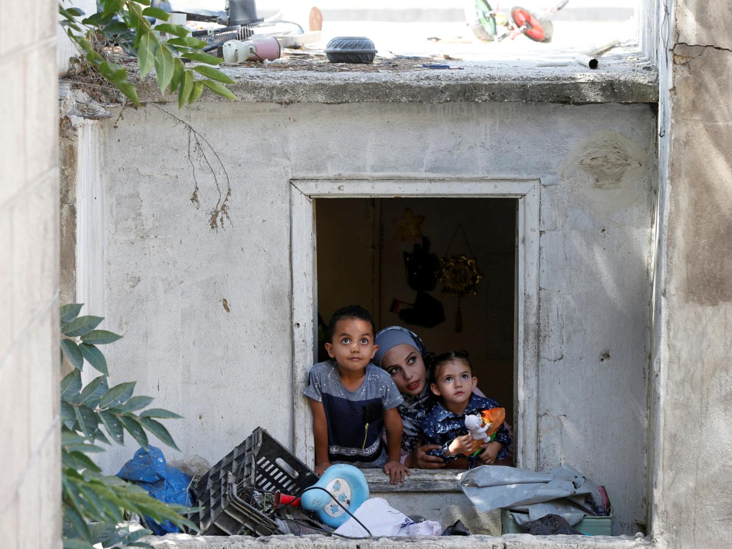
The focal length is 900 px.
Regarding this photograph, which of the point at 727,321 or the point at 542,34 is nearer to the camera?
the point at 727,321

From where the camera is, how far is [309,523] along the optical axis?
4.48 meters

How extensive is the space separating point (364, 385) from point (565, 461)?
1.15 meters

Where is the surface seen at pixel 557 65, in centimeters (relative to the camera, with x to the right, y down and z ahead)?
(109, -119, 510)

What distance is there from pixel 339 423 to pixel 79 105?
2142 millimetres

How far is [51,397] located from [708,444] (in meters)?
3.01

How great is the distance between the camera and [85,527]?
2.41 m

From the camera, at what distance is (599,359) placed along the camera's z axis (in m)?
4.70

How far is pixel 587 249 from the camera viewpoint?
15.2 feet

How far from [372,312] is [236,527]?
195 inches

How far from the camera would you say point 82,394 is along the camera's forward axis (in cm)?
274

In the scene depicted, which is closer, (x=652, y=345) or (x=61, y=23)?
(x=61, y=23)

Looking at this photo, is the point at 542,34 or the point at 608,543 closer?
the point at 608,543

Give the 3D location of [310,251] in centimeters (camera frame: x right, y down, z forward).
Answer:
(-29, -12, 471)

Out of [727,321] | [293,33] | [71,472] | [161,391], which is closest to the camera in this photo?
[71,472]

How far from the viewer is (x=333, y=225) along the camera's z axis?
886cm

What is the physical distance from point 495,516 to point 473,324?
4490mm

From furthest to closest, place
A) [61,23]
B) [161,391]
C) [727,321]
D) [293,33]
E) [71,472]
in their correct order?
[293,33] > [161,391] > [727,321] > [61,23] > [71,472]

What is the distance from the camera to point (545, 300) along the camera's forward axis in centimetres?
469

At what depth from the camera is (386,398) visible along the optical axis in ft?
16.2

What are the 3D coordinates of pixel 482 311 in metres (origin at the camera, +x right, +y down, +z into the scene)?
(1.19, 0.38, 9.08)

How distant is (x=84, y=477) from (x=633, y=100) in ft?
10.5

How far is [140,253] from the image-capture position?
4702mm
